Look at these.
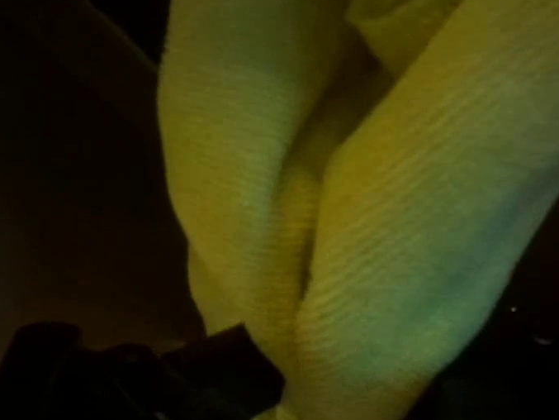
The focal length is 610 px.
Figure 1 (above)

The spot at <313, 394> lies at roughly 4 inches from the camera.
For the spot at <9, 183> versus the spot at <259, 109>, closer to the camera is the spot at <259, 109>.
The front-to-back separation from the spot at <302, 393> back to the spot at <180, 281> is 8 inches.
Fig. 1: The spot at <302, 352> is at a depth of 5 inches.
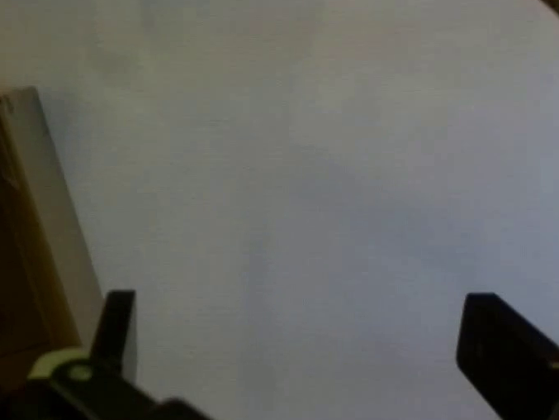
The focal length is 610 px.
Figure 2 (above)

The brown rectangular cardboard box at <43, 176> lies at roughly 22 inches from the camera.
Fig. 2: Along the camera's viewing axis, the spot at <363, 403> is 34 inches out.
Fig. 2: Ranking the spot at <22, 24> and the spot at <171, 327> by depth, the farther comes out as the spot at <171, 327>.
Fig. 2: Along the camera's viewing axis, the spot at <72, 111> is 26 inches out.
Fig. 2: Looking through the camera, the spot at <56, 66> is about 25 inches away.
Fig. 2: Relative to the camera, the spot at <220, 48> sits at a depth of 27 inches.
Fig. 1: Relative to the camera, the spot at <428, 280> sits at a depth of 4 inches.
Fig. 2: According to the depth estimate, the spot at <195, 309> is 29 inches from the camera.
